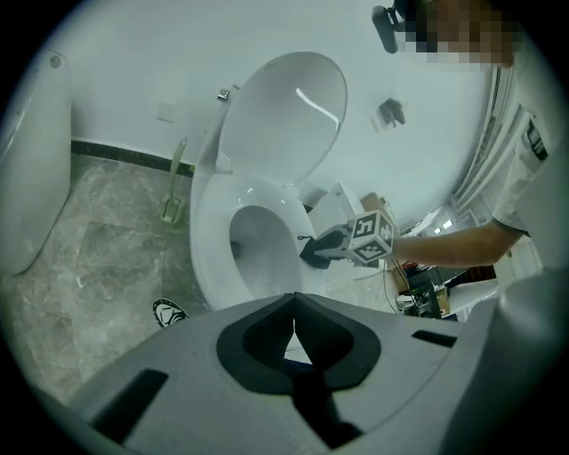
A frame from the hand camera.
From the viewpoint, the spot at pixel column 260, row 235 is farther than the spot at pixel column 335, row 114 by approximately 0.17 m.
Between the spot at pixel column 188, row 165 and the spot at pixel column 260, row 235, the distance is 0.62 m.
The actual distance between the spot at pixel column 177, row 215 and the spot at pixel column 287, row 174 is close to 0.51 m.
